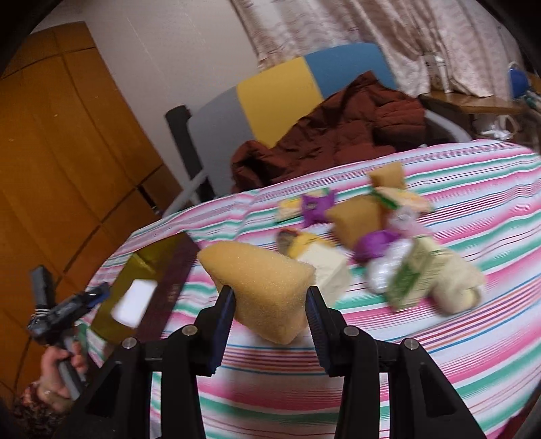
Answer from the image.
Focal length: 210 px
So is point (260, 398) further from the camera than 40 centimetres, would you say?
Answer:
nope
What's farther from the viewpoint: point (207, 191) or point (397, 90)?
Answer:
Between point (207, 191) and point (397, 90), the one lying at greater depth is point (207, 191).
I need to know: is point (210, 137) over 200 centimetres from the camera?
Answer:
nope
